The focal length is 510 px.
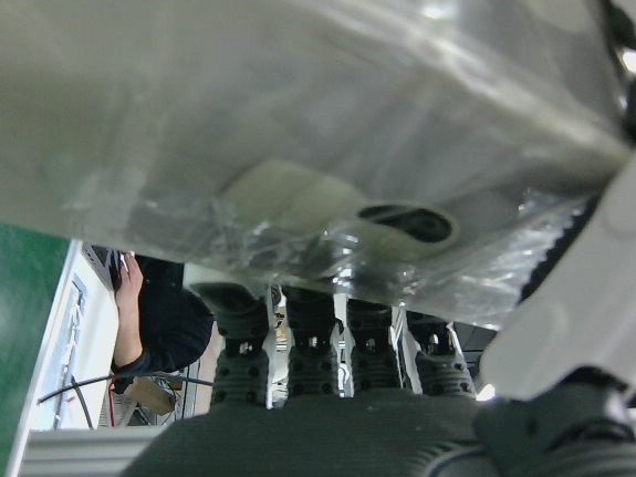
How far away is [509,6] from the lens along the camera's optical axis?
0.10m

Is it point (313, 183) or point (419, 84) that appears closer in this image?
point (419, 84)

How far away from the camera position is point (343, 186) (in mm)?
122

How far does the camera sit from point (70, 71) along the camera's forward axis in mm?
90

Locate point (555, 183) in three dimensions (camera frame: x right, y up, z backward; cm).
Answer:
(4.9, 1.1, -10.6)

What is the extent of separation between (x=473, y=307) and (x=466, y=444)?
0.05 m

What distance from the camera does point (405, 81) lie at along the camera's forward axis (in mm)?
90

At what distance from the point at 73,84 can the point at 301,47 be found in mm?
42

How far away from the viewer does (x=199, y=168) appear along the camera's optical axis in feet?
0.41

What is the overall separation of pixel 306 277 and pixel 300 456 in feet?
0.17

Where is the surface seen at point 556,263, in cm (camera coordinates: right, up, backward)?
(4.7, -0.5, -10.0)

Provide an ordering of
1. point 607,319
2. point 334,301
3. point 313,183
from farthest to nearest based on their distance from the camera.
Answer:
point 334,301 > point 313,183 > point 607,319

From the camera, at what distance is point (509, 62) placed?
0.309ft

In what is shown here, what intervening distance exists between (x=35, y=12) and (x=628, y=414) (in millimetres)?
122

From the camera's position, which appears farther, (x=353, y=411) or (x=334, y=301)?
(x=334, y=301)

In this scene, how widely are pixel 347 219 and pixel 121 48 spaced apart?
67 mm

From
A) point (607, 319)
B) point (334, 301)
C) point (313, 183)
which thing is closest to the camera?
point (607, 319)

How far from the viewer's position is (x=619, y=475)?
0.260 feet

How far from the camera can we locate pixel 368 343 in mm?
192

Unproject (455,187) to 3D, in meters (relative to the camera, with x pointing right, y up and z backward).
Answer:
(0.029, 0.011, -0.110)

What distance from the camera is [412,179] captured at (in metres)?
0.11

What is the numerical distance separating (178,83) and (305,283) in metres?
0.07
